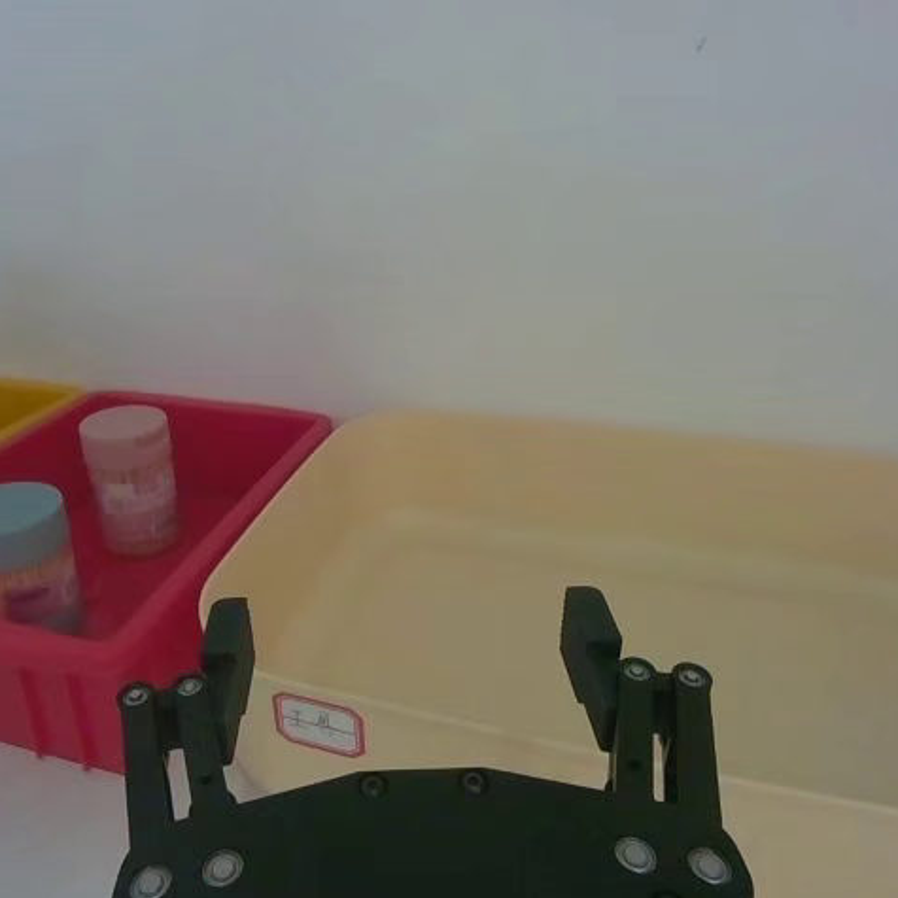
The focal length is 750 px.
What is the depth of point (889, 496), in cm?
38.2
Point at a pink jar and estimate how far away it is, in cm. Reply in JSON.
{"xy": [123, 439], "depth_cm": 40.7}
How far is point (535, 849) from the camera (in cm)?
10.3
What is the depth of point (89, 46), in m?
0.42
